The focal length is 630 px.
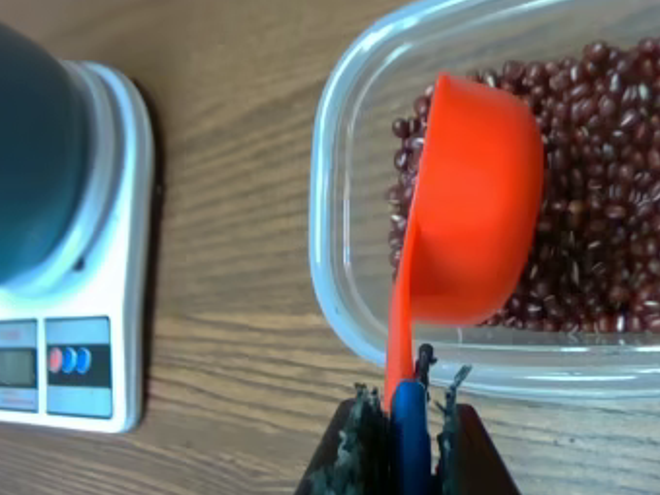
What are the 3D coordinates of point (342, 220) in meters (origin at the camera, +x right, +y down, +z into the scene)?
(0.005, -0.009, 0.212)

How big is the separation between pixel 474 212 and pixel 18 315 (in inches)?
14.80

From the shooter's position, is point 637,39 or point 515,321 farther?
point 515,321

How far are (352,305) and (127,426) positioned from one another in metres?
0.214

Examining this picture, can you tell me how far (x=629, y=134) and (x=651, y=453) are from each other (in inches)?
4.19

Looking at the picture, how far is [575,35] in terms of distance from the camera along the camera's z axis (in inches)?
7.33

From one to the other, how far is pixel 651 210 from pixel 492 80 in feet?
0.229

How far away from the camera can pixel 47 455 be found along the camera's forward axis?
0.430 meters

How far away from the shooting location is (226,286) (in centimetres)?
34.6

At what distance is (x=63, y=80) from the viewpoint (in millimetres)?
365

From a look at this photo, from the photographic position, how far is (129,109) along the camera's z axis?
1.272ft

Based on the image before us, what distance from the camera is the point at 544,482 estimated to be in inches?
8.78

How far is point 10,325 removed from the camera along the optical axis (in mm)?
437

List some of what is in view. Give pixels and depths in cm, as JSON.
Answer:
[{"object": "orange scoop", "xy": [474, 208], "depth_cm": 13.1}]

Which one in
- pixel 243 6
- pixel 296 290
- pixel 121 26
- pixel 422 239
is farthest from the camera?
pixel 121 26

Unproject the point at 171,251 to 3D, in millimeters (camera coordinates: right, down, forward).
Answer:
(-88, 1, 380)

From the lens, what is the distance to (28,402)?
0.421 metres

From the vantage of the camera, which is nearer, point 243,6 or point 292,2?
point 292,2
